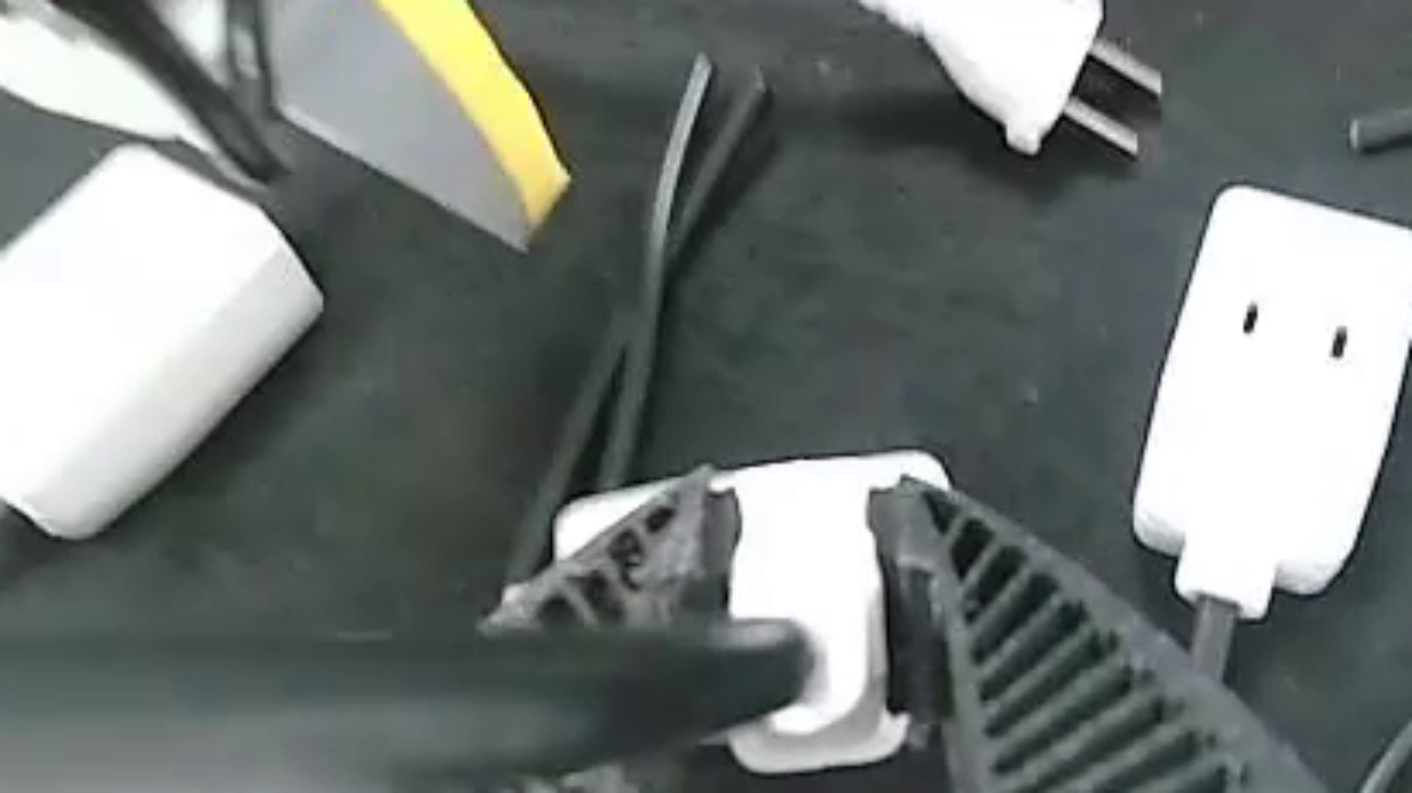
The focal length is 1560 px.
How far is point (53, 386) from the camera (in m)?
0.201
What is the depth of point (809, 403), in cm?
22.1
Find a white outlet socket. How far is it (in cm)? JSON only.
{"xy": [1286, 379], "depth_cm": 20.1}
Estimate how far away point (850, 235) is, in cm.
23.6
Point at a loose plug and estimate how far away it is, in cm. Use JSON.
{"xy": [994, 39], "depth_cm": 23.5}
